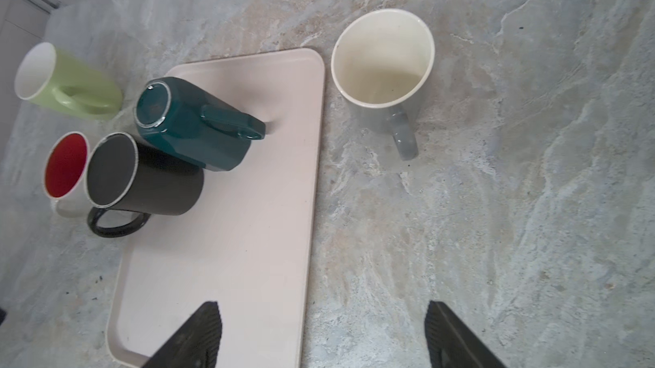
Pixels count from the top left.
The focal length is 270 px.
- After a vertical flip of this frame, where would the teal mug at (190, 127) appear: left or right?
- Left
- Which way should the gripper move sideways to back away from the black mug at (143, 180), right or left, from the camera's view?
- Right
